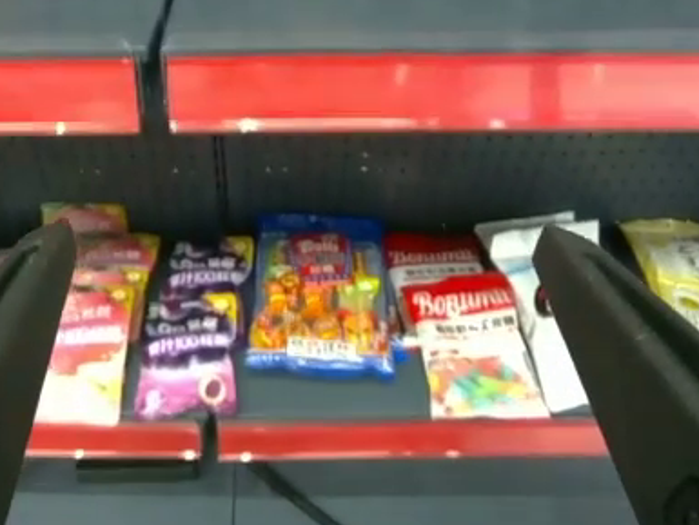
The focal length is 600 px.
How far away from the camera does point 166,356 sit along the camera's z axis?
2.085 feet

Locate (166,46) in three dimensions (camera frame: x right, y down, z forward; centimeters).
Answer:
(-10.2, -12.1, 32.4)

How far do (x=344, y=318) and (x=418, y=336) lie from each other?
0.085 metres

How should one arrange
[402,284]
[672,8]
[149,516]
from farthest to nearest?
[149,516]
[402,284]
[672,8]

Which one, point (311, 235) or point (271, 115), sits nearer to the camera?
point (271, 115)

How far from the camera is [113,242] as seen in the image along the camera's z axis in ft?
2.426

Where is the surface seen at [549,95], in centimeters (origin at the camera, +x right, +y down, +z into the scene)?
(11.0, -9.3, 35.3)

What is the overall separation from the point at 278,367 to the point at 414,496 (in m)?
0.452

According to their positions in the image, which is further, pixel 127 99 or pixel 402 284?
pixel 402 284

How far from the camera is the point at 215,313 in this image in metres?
0.683

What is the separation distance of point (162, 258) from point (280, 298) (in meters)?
0.179

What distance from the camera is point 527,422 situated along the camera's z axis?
2.151 ft

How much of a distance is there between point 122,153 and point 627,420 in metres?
0.703

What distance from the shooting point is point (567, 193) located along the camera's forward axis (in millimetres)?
830

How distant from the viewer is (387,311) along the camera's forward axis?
703 millimetres

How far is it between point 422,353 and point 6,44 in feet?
1.680

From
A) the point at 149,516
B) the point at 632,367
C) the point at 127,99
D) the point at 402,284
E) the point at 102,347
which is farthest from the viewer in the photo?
the point at 149,516

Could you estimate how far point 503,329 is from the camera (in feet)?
2.224

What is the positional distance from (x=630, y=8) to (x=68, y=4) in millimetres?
349

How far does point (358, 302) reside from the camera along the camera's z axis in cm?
69.9

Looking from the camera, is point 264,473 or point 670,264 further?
point 264,473

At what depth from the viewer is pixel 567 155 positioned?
78.3cm

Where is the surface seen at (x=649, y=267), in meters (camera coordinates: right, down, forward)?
(0.372, 0.008, 0.808)
